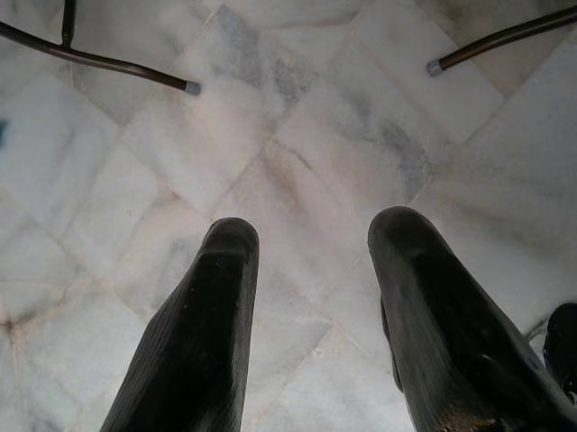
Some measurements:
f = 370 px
[request] Measure the spot at pixel (x=56, y=271) to the spot at pixel (x=471, y=180), straight line. (Unit: cm) Tell me briefly.
[reply] It's about 84.2 cm.
[request] Measure the spot at pixel (x=41, y=358) to the spot at pixel (x=76, y=390), straight line. (Unit: cm) Tell me briefly.
[reply] It's about 10.6 cm.
[request] Measure the spot at pixel (x=70, y=274) to the spot at pixel (x=136, y=45), straight line. (Unit: cm) Tell me briefly.
[reply] It's about 50.7 cm.
